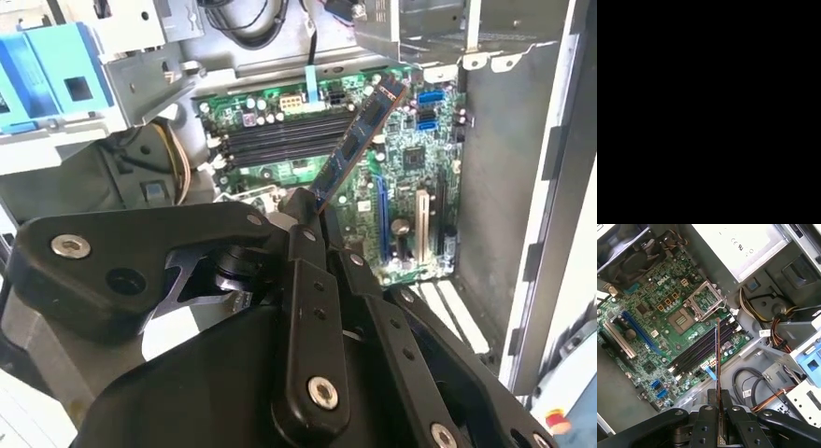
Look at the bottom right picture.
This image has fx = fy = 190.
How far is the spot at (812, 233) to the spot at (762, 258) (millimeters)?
59

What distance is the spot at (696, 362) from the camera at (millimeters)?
366

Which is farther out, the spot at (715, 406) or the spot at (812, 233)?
spot at (812, 233)

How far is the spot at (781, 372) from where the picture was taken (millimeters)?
332

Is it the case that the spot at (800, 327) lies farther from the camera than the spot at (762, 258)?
yes

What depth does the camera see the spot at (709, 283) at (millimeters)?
343

